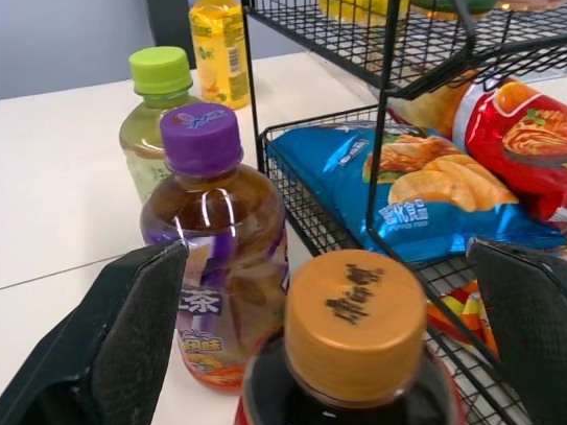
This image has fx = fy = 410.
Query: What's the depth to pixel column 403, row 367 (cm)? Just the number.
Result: 8.0
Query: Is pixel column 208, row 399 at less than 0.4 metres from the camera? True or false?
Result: True
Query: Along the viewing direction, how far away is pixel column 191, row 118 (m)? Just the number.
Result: 0.159
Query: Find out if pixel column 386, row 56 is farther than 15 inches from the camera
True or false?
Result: False
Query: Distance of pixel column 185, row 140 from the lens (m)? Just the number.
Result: 0.152
